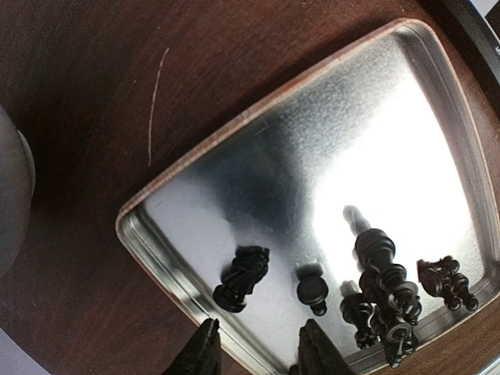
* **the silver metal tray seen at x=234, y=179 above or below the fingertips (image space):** above
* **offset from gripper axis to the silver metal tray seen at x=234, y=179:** left by 1.1 cm, then up by 4.6 cm
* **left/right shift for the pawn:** right by 2.5 cm
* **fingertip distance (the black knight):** 3.1 cm
